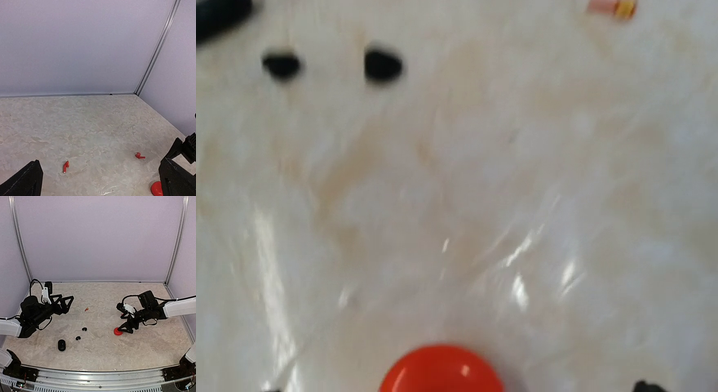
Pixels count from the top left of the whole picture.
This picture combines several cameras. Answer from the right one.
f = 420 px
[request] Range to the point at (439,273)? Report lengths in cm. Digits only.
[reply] 18.1
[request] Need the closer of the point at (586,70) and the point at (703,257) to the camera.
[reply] point at (703,257)
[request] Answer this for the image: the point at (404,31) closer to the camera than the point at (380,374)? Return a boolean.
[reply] False
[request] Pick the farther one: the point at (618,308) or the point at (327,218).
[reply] point at (327,218)
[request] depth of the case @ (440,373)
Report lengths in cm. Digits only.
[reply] 15.3
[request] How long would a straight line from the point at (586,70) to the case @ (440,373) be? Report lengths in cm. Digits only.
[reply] 17.7
